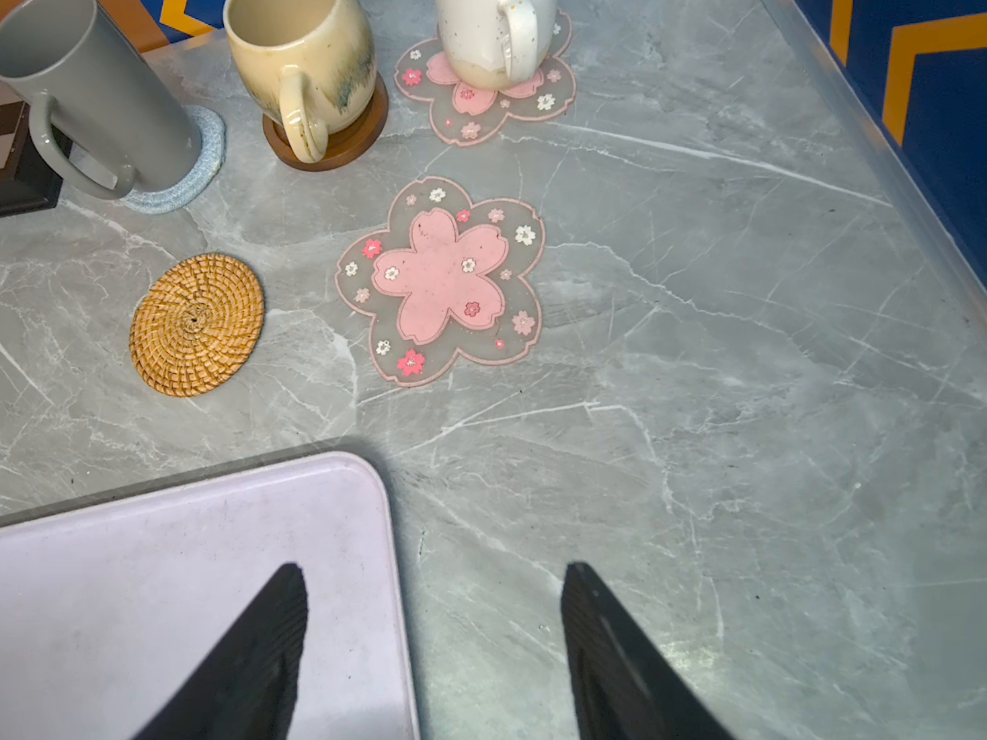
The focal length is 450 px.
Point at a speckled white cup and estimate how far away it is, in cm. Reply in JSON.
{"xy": [491, 1], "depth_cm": 29.4}
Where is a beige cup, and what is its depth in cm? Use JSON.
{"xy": [301, 42], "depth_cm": 29.1}
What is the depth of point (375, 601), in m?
0.264
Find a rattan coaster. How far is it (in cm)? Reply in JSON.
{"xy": [196, 324], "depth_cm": 34.2}
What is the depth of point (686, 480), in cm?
26.2
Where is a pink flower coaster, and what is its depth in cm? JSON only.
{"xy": [549, 101], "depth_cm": 36.1}
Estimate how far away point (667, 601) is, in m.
0.244
